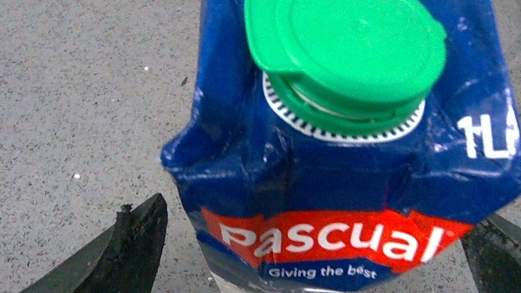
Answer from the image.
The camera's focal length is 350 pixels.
**Question:** Estimate the distance between the camera and the green cap.
**Answer:** The depth is 5.5 centimeters.

**Question:** how much do we translate the arm in the plane perpendicular to the gripper's axis to target the green cap
**Answer:** Slide 0.1 centimeters right and 5.3 centimeters up.

